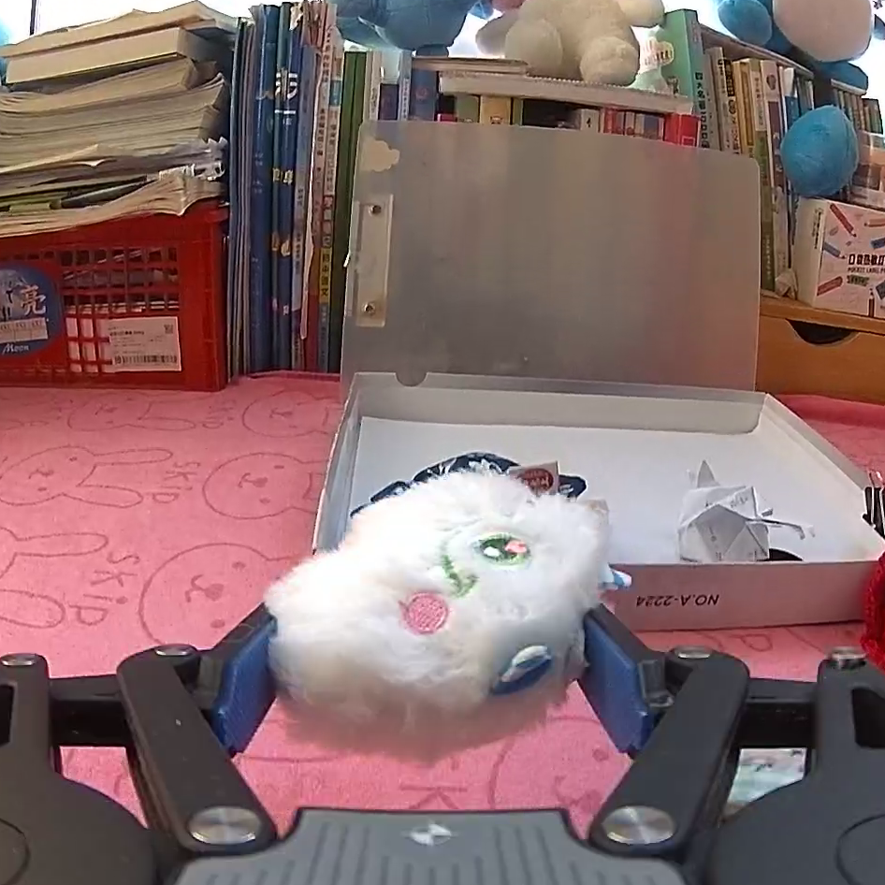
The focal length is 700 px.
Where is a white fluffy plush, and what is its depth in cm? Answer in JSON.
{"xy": [441, 606], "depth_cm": 12.9}
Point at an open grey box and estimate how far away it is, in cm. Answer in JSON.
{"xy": [726, 606], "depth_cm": 27.0}
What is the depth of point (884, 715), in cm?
7.7
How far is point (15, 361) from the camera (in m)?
0.502
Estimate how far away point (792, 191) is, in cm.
54.1
